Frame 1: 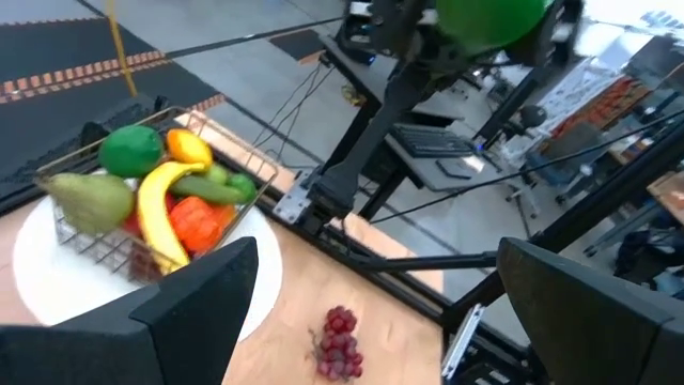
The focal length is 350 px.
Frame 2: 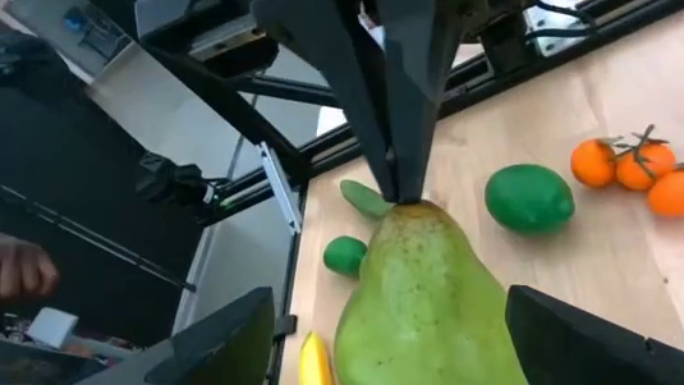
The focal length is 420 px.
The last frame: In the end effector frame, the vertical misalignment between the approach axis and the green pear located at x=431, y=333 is 2.0 cm down.
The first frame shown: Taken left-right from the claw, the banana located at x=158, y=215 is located 25.7 cm to the left.
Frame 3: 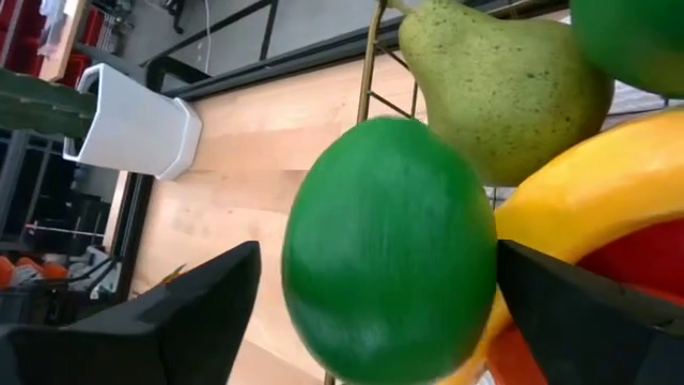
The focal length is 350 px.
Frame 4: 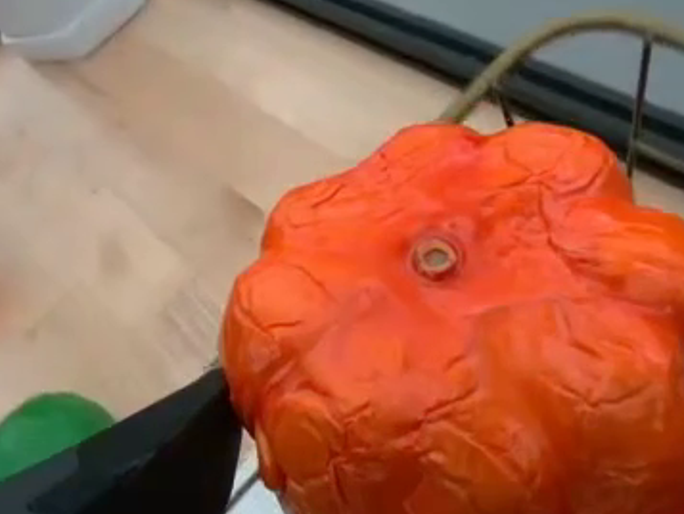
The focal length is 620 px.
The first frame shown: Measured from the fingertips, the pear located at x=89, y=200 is 44.4 cm away.
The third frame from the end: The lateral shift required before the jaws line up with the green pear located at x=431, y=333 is 1.5 cm to the right.
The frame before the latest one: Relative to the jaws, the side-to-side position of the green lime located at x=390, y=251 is 0.1 cm to the right.
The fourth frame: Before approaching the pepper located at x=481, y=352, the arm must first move 0.1 cm to the right and 1.9 cm up.
